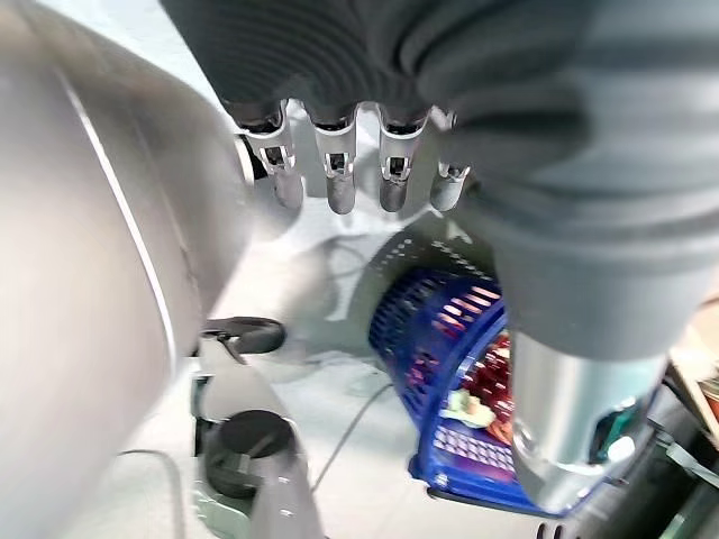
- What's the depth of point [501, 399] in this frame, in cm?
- Close to 59.7 centimetres.
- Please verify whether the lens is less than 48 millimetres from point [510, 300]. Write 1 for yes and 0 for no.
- 0
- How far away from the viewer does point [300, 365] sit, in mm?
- About 736 millimetres.
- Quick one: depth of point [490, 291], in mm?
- 502 millimetres, roughly.
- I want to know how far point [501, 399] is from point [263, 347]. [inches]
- Around 16.6 inches.
